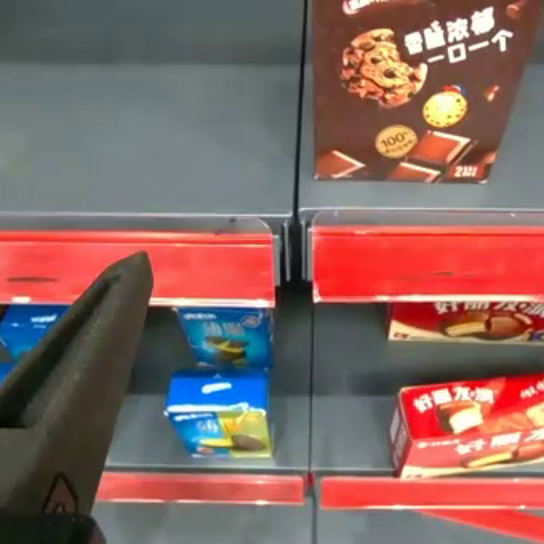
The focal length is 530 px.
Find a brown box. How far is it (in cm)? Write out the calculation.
Pixel: (418, 58)
Endpoints: (314, 91), (517, 91)
Span in pixels = 517 - 314 = 203 px
Physical span ≈ 9.0 cm
Distance = focal length × physical span / span in pixels = 530 × 9.0 / 203 = 23.5 cm
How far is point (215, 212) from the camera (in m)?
0.268
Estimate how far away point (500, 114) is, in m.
0.241
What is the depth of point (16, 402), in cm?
8.1
